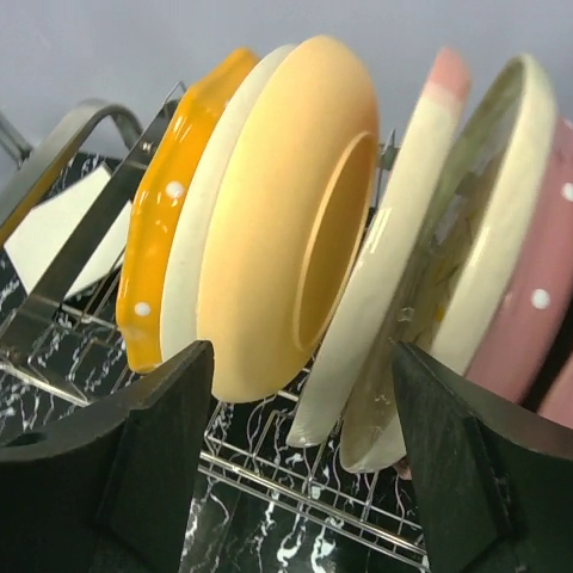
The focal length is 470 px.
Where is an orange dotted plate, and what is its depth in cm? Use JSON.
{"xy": [165, 203], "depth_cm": 18.7}
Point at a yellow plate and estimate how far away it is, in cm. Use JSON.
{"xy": [278, 227], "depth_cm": 17.8}
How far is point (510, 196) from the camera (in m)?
0.141
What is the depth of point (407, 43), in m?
0.507
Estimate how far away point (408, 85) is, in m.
0.553
